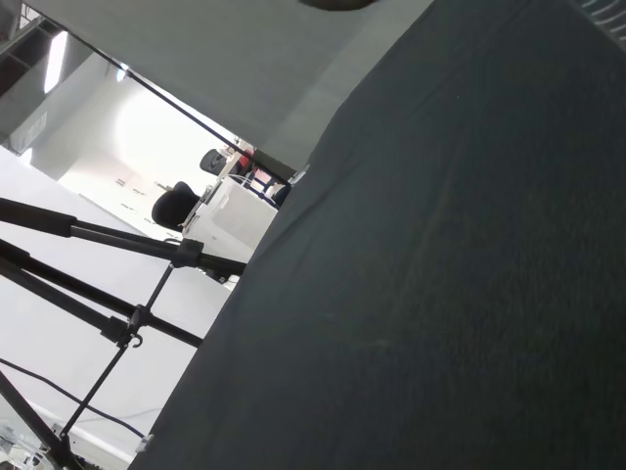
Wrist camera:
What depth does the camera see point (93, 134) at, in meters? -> 7.76
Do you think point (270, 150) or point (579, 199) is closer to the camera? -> point (579, 199)
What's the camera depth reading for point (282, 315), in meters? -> 0.48
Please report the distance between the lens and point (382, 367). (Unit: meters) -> 0.26
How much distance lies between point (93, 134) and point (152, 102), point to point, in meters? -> 0.86
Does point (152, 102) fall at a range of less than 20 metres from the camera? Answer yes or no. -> yes
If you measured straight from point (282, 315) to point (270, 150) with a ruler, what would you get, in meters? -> 2.08
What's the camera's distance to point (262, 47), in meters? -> 2.07
